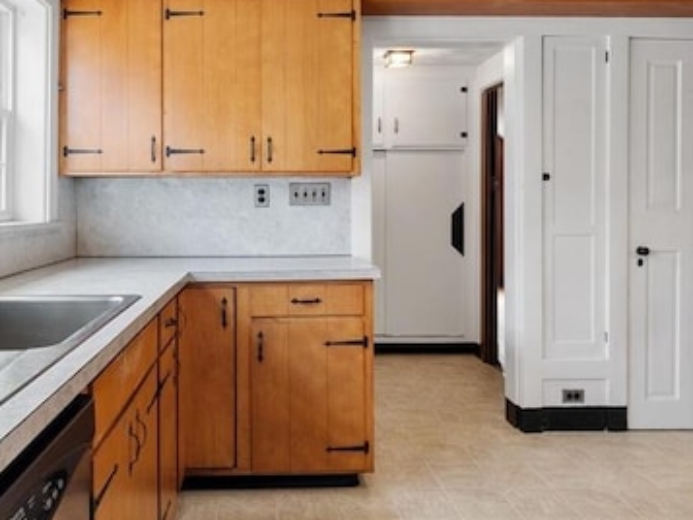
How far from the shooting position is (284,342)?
252cm

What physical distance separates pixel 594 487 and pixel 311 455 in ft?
3.97

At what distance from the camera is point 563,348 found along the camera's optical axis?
341 centimetres

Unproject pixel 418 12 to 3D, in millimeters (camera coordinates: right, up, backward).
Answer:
(372, 1309, -3120)

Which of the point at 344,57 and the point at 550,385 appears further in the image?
the point at 550,385

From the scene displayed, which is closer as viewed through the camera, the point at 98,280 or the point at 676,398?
the point at 98,280

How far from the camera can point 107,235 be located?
303 centimetres

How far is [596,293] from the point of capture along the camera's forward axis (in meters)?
3.41

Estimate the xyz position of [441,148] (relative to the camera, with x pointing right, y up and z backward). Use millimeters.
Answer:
(743, 905, -4865)

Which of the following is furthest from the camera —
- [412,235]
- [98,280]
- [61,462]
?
[412,235]

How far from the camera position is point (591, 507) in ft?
8.57

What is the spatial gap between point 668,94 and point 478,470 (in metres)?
2.20

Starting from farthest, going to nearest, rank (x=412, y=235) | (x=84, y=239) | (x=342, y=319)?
(x=412, y=235) → (x=84, y=239) → (x=342, y=319)

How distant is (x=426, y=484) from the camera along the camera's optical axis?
2.73 meters

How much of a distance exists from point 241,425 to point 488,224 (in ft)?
9.23

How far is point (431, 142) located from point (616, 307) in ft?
6.59

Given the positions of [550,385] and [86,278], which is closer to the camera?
[86,278]

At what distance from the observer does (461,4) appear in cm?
300

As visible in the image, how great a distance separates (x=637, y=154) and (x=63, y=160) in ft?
9.70

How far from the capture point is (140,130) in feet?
8.96

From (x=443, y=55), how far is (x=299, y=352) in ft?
9.52

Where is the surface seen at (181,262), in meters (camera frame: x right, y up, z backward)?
(-0.79, -0.01, -2.78)

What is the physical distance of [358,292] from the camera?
255cm
